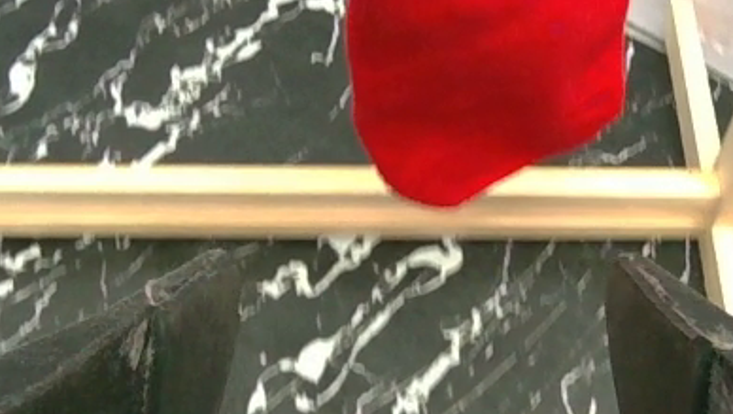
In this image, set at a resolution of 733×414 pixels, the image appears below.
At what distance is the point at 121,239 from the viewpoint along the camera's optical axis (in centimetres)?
41.8

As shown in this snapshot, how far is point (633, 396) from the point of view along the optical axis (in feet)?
0.41

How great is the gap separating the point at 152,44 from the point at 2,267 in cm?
15.0

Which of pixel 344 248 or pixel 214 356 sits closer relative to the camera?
pixel 214 356

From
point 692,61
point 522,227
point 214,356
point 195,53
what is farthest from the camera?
point 195,53

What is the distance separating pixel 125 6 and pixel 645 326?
0.45 m

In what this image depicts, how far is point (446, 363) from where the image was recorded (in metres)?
0.36

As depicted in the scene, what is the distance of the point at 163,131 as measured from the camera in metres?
0.45

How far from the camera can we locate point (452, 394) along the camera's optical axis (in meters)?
0.36

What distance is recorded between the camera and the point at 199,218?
0.40m

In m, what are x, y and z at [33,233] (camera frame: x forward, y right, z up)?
(0.419, -0.161, -0.012)

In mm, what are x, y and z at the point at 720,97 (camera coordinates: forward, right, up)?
(425, 193, 60)

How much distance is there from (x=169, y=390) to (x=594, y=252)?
0.30 m

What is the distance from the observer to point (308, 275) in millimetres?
397

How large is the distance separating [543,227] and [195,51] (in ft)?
0.75

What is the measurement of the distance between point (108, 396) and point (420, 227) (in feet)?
0.98

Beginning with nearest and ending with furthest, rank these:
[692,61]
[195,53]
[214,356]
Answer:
1. [214,356]
2. [692,61]
3. [195,53]

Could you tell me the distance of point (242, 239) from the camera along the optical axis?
0.41 m

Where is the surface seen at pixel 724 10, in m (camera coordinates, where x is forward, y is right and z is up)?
(0.423, 0.195, 0.107)

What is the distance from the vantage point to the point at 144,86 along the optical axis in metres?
0.47

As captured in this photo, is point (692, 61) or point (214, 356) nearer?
point (214, 356)

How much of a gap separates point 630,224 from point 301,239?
158 millimetres

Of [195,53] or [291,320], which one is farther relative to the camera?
[195,53]
